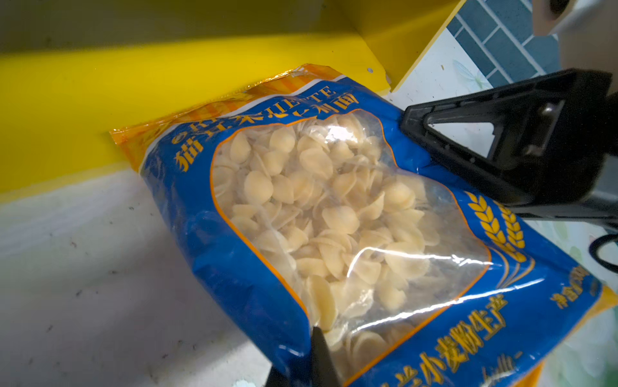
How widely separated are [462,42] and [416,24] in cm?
38.0

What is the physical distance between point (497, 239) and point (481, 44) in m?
0.625

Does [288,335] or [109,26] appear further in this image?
[109,26]

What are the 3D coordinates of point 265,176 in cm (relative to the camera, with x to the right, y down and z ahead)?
(-1.8, -1.6, 11.1)

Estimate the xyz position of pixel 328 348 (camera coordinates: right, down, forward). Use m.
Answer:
(0.011, 0.049, 0.083)

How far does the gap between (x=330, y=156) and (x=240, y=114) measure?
0.062 meters

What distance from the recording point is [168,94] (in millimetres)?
211

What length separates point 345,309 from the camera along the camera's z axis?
0.283 ft

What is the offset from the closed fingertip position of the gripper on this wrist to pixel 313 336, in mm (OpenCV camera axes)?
(5, -9, -15)

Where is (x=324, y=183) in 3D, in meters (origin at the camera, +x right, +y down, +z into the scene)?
(0.013, -0.014, 0.115)

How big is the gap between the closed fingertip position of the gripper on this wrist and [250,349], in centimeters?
9.8

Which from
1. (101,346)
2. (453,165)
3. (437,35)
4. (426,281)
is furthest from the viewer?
(437,35)

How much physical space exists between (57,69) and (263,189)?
0.233 meters

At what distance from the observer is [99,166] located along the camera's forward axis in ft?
0.568

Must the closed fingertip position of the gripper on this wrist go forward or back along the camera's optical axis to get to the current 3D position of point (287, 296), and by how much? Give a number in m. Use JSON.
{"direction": "back", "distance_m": 0.017}

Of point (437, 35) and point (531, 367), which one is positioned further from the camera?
point (437, 35)

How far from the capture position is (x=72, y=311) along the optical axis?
0.147m

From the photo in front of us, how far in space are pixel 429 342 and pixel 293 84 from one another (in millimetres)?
165

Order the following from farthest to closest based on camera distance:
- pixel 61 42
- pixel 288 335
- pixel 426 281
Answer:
pixel 61 42 → pixel 426 281 → pixel 288 335

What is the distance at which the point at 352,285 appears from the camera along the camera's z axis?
9.2cm

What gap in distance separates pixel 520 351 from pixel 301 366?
0.085 metres

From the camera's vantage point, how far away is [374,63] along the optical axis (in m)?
0.329

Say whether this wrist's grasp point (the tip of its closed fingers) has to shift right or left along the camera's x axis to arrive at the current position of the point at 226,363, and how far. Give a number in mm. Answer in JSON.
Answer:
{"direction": "left", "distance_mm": 55}

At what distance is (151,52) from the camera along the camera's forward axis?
221 mm

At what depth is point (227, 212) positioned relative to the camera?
9.7cm

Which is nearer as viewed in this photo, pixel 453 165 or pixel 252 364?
pixel 453 165

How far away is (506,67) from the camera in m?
0.476
